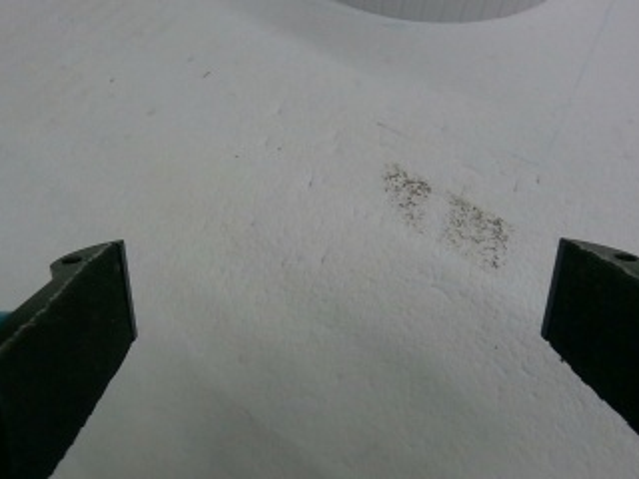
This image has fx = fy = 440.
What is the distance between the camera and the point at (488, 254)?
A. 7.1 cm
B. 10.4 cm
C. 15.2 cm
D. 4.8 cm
C. 15.2 cm
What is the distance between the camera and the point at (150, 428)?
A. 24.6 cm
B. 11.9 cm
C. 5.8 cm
B. 11.9 cm
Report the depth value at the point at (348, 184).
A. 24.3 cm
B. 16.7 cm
B. 16.7 cm
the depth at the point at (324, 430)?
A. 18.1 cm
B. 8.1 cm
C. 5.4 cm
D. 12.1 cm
D. 12.1 cm
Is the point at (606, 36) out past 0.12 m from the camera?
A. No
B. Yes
B. Yes
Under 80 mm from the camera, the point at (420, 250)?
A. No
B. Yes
A. No
